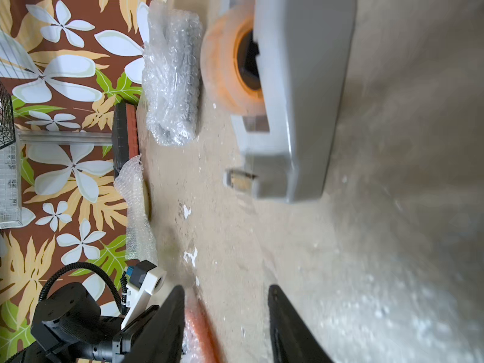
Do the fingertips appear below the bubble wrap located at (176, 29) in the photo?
yes
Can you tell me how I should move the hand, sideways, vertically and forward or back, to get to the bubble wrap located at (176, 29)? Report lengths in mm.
left 53 millimeters, then up 126 millimeters, then forward 198 millimeters
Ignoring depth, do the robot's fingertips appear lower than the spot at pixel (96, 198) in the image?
yes
